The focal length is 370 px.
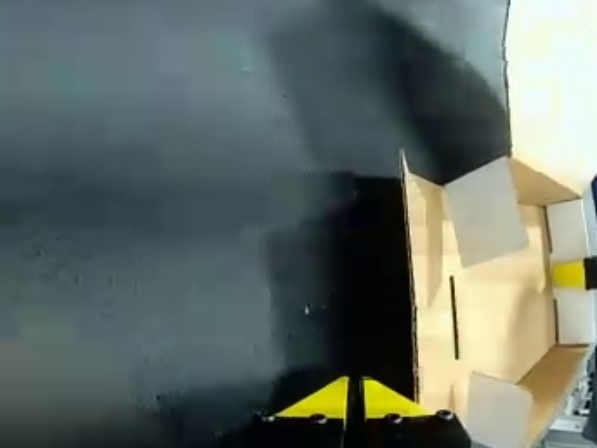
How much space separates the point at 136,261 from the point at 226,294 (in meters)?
0.028

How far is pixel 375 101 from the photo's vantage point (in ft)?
0.511

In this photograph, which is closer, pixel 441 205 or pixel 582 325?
pixel 441 205

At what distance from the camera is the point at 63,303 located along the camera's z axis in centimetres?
7.5

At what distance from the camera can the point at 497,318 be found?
0.194 metres

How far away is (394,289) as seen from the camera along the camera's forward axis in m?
0.145

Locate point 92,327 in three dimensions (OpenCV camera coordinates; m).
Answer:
(-0.052, 0.024, 0.078)

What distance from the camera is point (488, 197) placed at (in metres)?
0.152

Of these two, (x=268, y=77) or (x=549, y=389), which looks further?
(x=549, y=389)

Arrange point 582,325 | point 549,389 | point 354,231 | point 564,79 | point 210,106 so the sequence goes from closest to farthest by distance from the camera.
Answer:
point 210,106 < point 354,231 < point 564,79 < point 549,389 < point 582,325

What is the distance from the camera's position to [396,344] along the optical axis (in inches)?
5.53

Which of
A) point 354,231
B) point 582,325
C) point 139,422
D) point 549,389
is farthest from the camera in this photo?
point 582,325

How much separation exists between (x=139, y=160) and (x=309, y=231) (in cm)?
6.0

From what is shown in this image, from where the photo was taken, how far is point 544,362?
0.765ft

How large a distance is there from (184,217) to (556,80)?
193mm

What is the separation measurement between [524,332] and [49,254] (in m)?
0.278

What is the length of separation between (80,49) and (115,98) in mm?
20

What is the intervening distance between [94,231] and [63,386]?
0.039 metres

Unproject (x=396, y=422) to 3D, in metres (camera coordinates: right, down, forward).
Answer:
(0.022, 0.047, 0.075)

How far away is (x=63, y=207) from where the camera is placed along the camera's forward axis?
7.8 centimetres

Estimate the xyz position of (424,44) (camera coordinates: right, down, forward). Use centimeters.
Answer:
(7.2, -11.1, 19.4)

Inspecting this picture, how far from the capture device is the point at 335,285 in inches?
4.97

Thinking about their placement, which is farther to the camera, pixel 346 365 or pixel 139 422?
pixel 346 365
